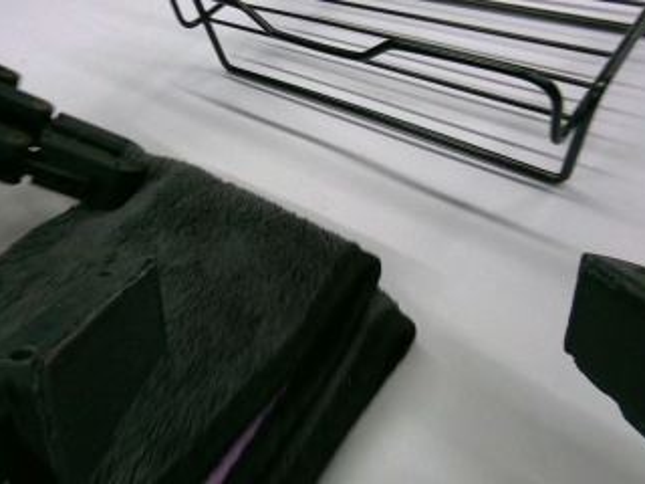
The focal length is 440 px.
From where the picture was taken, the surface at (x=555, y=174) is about 0.166 m away.
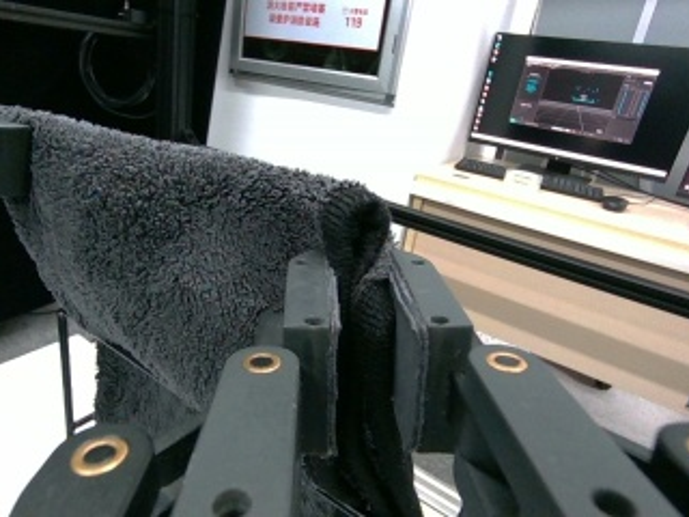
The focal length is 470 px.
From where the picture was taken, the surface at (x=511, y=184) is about 1.376 m away.
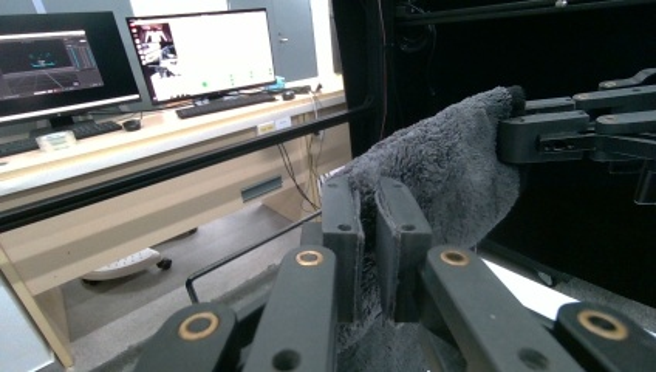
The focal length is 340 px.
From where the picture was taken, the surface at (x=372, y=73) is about 1.387 m away.
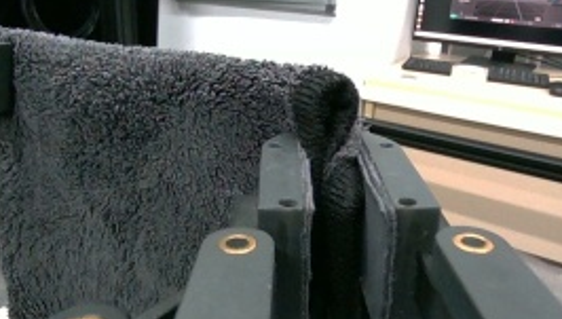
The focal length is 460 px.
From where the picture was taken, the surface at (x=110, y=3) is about 1.379 m away.
